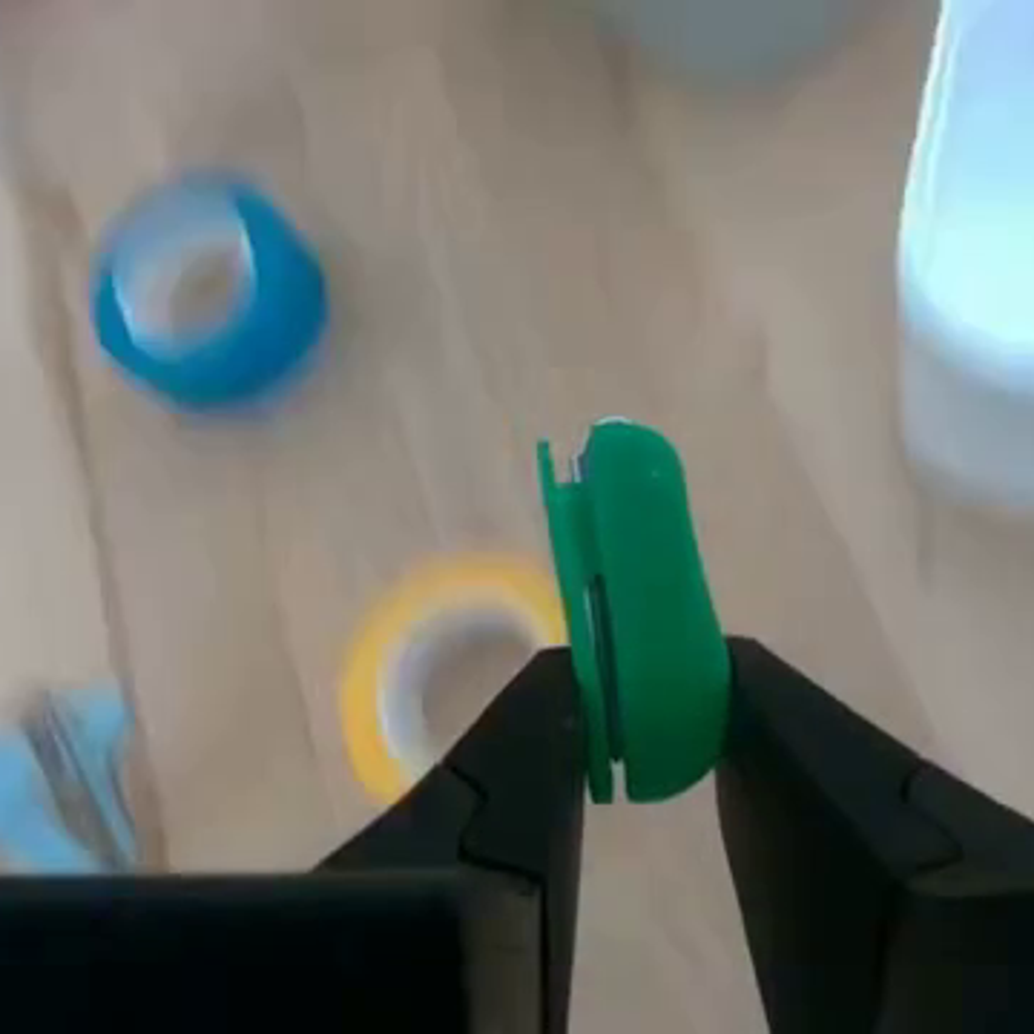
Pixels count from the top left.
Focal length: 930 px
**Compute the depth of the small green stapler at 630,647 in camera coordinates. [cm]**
9.1 centimetres

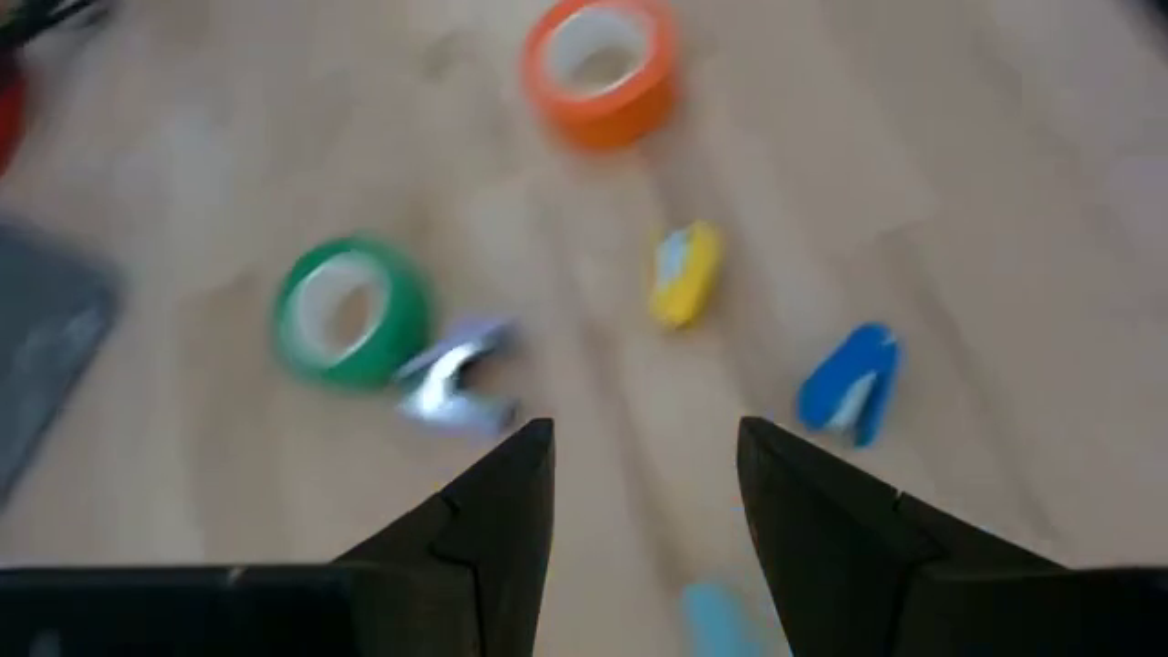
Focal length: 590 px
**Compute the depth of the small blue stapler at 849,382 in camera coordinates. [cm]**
18.6 centimetres

